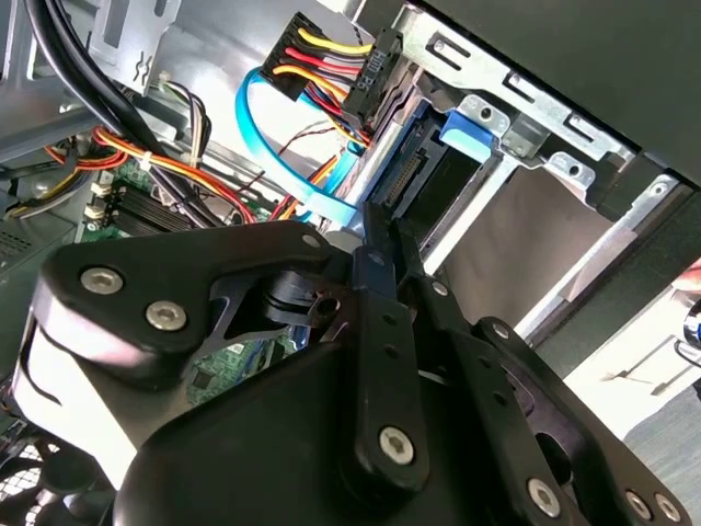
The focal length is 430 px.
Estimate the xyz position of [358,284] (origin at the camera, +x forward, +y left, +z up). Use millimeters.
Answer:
(107, -2, -6)

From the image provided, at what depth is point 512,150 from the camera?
142mm

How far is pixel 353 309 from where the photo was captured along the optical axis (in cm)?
9.8

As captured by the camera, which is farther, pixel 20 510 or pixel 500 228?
pixel 20 510

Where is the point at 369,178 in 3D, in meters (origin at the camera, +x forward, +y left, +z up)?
(0.160, -0.007, 0.030)

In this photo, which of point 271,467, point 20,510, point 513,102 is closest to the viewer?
point 271,467

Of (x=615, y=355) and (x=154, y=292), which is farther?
(x=615, y=355)

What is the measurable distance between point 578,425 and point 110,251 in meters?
0.102

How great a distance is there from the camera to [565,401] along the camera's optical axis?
10.0cm

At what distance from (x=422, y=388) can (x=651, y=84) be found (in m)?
0.101

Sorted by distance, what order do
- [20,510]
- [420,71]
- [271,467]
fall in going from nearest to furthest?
[271,467] < [420,71] < [20,510]

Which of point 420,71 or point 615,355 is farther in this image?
point 615,355

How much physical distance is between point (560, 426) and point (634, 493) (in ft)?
0.063

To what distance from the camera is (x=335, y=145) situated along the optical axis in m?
0.300

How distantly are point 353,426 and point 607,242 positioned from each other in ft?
0.392

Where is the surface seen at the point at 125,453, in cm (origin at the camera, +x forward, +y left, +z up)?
(6.3, 3.3, -2.8)

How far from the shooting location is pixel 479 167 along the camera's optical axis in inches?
5.87

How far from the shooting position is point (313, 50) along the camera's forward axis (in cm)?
13.0

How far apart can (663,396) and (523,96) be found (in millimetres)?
394

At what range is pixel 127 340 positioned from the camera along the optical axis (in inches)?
2.58

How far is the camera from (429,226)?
16.2 cm

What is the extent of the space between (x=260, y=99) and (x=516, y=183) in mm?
176

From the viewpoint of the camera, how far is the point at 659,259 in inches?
5.44
